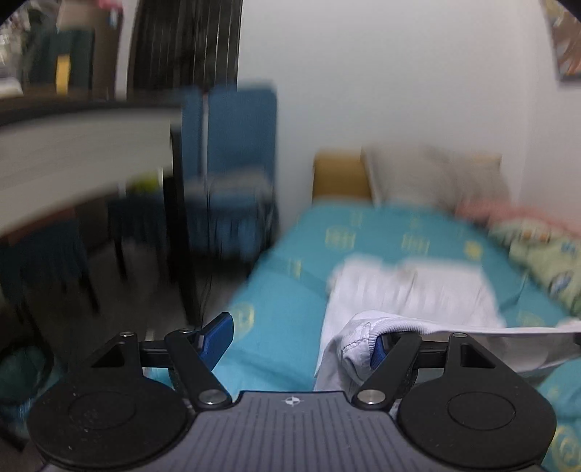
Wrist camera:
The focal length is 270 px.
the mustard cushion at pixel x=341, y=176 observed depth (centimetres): 110.3
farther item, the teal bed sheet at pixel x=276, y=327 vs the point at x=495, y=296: point at x=495, y=296
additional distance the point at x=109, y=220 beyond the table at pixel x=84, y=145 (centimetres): 71.8
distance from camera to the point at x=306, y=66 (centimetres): 108.5
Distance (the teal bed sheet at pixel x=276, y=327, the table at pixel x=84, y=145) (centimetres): 50.2
